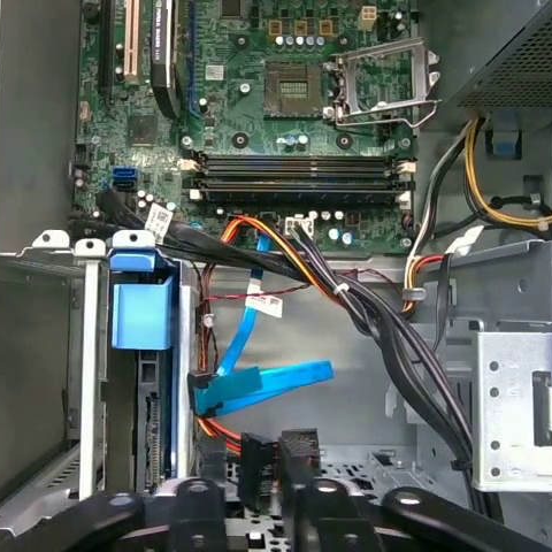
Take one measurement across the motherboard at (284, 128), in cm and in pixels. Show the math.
True span ≈ 24.2 cm
Opposite edges: (77, 128), (412, 128)
Span in the image = 412 − 77 = 335 px
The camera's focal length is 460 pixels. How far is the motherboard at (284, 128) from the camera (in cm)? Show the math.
Distance = focal length × true span / span in the image = 460 × 24.2 / 335 = 33.2 cm
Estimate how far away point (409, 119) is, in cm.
31.6
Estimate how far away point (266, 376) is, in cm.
21.8
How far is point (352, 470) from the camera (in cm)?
31.0
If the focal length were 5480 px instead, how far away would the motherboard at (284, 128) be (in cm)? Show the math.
Distance = focal length × true span / span in the image = 5480 × 24.2 / 335 = 395.9 cm
